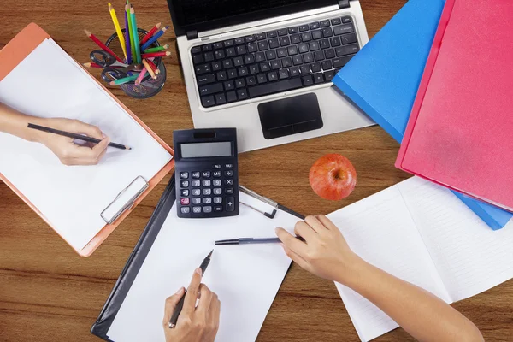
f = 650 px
- required jaw opening for the green colored pencil located at column 135, row 35 (m): 0.006
- the laptop key located at column 275, row 87 real-world length (m): 0.083
- true width of the pencil holder cup located at column 147, row 81 (m): 0.083
